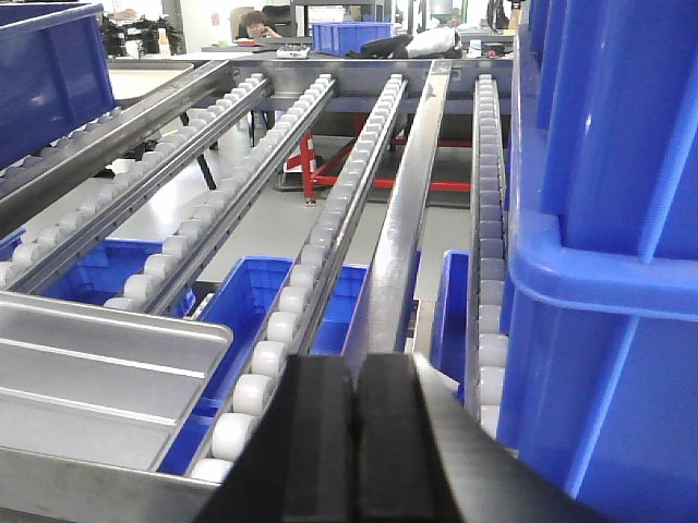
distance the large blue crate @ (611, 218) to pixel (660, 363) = 70 millimetres
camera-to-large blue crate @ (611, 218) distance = 200 millimetres
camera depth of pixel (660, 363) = 222 millimetres
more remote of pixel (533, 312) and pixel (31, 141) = Pixel (31, 141)
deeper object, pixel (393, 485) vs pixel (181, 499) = Pixel (181, 499)
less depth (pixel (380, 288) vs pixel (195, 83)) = Pixel (380, 288)
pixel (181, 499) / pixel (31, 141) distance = 641 millimetres
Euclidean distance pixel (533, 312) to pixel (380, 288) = 203 millimetres
